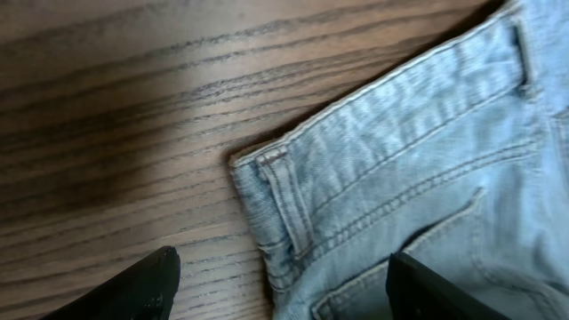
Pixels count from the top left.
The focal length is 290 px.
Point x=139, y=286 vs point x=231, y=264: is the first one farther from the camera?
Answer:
no
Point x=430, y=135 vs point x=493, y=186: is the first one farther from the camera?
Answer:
no
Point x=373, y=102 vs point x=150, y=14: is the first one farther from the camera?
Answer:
yes
